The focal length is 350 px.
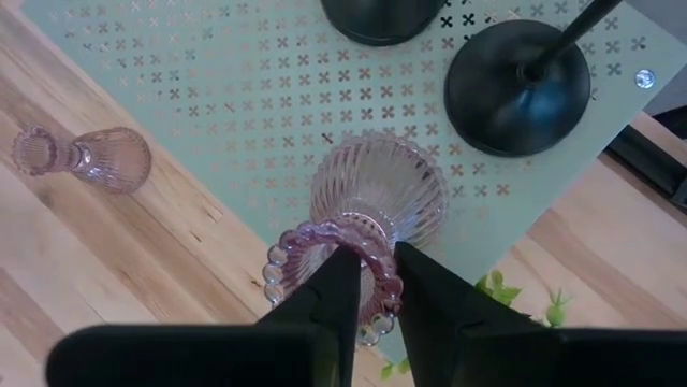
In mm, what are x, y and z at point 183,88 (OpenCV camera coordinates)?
(-95, -62, 203)

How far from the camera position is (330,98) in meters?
0.191

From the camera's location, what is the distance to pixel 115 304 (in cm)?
36.3

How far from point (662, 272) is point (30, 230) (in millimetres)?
612

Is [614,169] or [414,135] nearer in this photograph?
[414,135]

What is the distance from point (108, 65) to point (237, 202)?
117 mm

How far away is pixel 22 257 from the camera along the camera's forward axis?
379 millimetres

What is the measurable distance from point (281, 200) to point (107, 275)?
11.19 inches

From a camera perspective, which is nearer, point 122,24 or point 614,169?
point 122,24

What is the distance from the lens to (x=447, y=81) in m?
0.180

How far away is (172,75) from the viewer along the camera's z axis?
204 millimetres

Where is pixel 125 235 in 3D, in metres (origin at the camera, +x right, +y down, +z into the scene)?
(-0.229, 0.042, 0.361)

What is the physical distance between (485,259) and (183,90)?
19.2 cm

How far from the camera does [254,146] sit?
0.197 m

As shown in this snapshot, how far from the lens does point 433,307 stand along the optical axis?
0.231 feet

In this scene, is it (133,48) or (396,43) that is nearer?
(396,43)

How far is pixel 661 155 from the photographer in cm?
26.9

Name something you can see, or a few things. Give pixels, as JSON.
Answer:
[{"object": "pinkish bulb-shaped holder", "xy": [376, 188]}]
